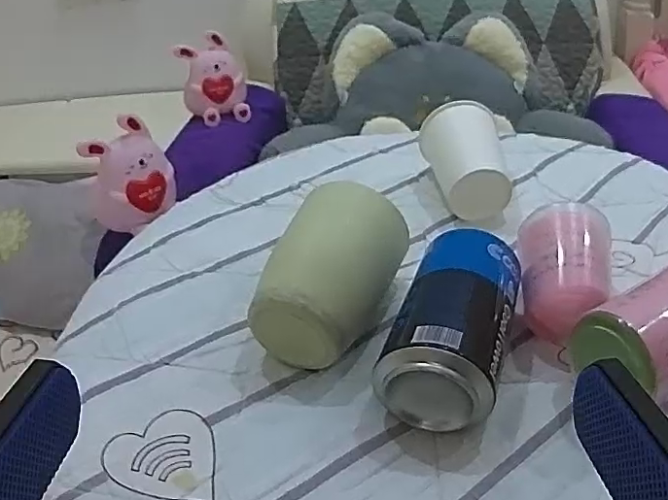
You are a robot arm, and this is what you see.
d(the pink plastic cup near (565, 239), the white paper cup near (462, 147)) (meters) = 0.14
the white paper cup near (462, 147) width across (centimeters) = 6
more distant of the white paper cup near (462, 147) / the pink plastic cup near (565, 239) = white paper cup
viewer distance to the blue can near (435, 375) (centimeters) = 27
